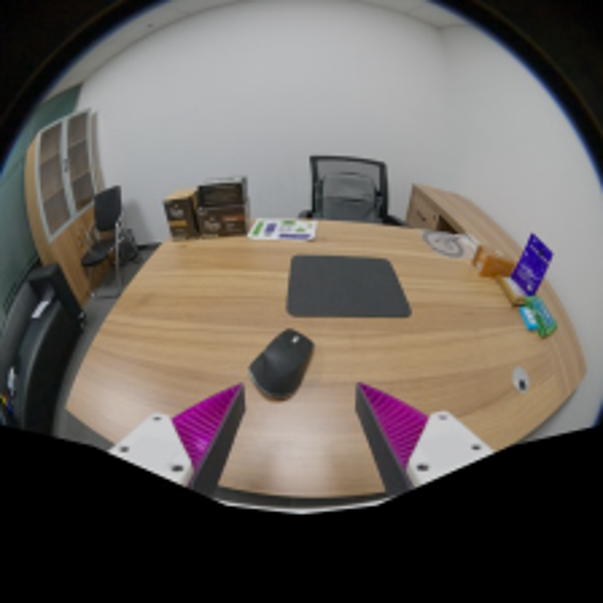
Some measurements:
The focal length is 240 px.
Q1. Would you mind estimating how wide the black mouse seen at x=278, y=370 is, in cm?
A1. about 6.2 centimetres

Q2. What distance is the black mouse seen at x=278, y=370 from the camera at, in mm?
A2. about 319 millimetres

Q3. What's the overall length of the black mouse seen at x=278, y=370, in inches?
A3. about 4.1 inches

